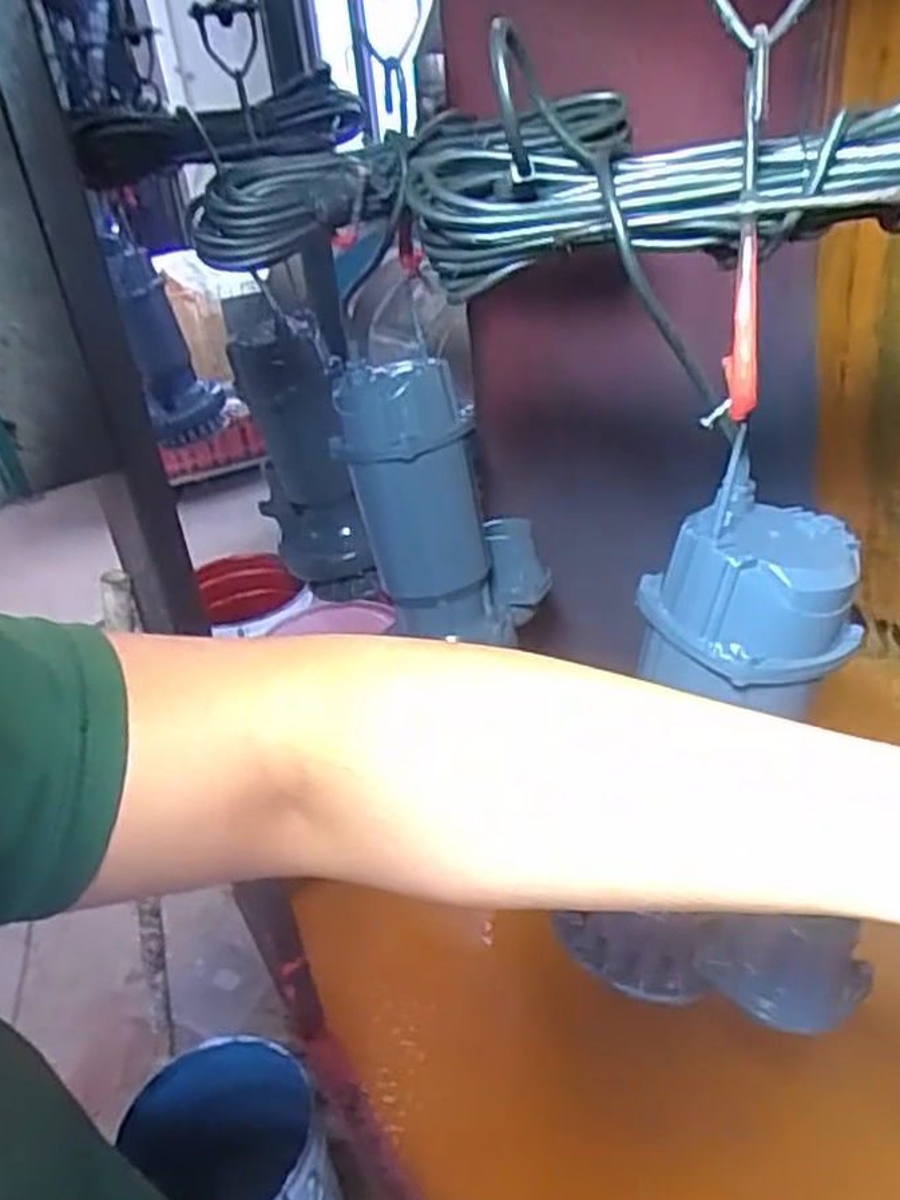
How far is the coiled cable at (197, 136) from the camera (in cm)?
110.4
